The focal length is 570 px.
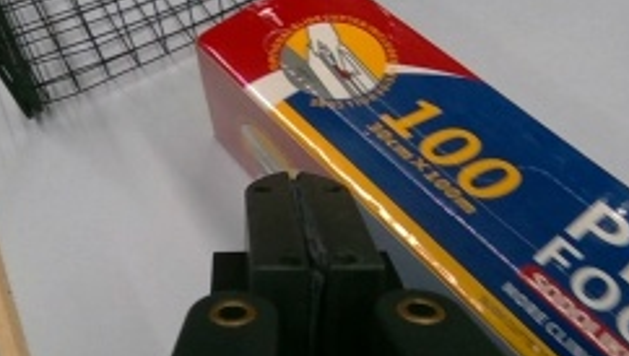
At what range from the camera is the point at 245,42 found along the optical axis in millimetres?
169

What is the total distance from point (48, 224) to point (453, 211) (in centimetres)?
14.2

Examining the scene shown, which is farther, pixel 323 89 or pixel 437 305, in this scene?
pixel 323 89

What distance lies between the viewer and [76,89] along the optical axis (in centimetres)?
22.6

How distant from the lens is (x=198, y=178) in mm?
208

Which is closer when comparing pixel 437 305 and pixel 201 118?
pixel 437 305

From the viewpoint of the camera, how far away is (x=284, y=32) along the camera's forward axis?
17.1cm

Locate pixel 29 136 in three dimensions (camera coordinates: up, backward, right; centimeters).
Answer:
(1.7, -21.5, -11.4)

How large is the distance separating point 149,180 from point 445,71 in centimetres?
11.2

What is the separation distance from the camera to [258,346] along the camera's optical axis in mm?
62

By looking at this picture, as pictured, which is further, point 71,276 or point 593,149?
point 593,149

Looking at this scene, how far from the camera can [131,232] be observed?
19.6 centimetres

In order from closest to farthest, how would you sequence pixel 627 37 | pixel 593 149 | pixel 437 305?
pixel 437 305, pixel 593 149, pixel 627 37

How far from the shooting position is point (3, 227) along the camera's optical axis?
0.195m

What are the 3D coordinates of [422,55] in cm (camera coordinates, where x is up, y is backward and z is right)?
(3.5, -16.8, 3.0)

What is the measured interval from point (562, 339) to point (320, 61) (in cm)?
9.3

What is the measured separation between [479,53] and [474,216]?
4.66 inches

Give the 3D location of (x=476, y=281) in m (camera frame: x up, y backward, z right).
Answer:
(-0.024, -0.133, 0.036)

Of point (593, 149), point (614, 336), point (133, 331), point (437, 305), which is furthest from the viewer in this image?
point (593, 149)

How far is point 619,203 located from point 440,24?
0.126 meters

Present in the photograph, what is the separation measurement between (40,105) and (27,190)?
0.125 ft

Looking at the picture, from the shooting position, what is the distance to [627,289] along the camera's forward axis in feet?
0.433

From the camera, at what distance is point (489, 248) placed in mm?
136
